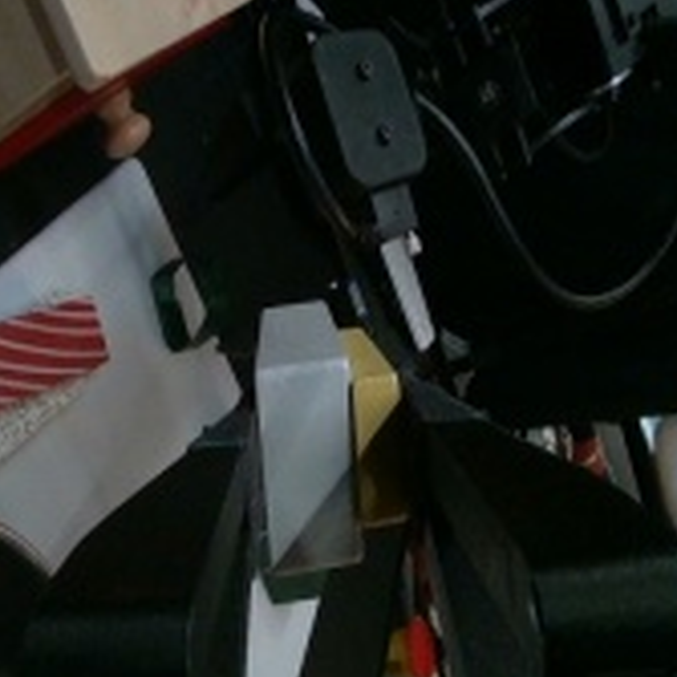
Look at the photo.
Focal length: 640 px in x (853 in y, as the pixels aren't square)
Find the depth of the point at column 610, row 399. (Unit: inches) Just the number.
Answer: 31.7
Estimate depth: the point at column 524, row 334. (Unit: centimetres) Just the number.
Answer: 80.3
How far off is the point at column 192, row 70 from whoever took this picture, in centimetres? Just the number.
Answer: 44.3
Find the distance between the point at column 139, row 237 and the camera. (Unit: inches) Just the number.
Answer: 14.3
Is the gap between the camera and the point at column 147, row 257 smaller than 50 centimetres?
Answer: Yep
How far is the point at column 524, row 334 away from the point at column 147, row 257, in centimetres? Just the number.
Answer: 55.7
